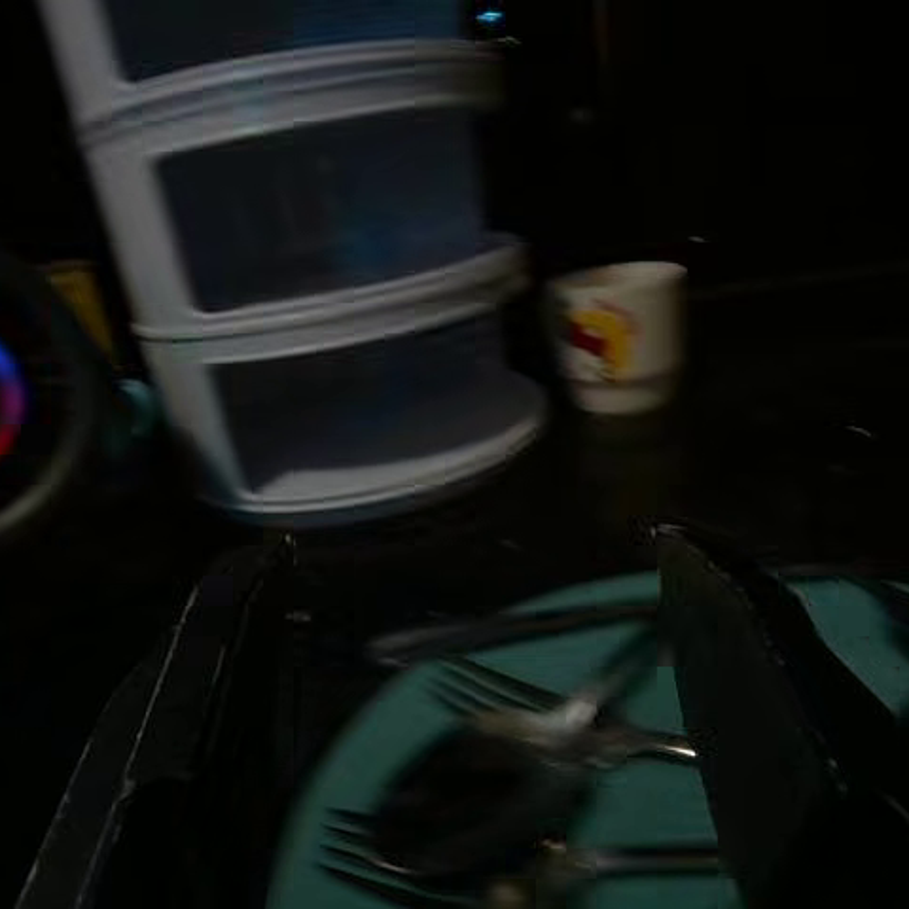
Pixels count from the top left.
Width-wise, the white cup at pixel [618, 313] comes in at 8 cm.
